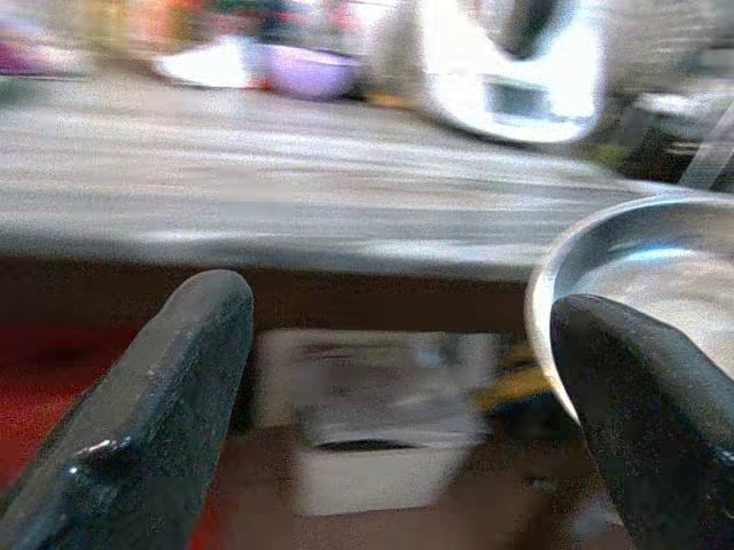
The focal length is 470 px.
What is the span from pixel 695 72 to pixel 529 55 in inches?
13.84

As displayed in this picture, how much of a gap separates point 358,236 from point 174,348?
0.256 m

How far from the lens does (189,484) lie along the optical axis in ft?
0.234

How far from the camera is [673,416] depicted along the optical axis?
0.066 metres

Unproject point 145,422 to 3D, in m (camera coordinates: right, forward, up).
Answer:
(-0.028, 0.058, -0.019)

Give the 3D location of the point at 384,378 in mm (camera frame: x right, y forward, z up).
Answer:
(28, 887, -202)

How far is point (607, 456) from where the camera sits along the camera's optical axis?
0.082 m

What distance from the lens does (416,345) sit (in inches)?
38.32

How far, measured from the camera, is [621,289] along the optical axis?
222mm

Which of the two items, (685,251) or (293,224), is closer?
(685,251)

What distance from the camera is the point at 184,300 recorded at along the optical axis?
0.083 metres

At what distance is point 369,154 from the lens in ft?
1.640

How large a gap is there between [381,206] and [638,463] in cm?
31.6

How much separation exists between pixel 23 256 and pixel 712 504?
0.304m

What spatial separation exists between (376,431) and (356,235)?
1.873 ft

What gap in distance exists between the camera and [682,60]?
0.849m

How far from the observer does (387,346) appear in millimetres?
954

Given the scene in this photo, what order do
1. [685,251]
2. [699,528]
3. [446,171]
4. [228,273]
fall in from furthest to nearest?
[446,171]
[685,251]
[228,273]
[699,528]

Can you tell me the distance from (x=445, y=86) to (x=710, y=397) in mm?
696

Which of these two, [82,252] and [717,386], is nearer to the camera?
[717,386]

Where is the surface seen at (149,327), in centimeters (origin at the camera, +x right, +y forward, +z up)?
(-3.6, 7.5, -0.9)

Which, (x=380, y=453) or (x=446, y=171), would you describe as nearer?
(x=446, y=171)

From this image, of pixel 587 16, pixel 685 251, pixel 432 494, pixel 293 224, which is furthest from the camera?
pixel 432 494
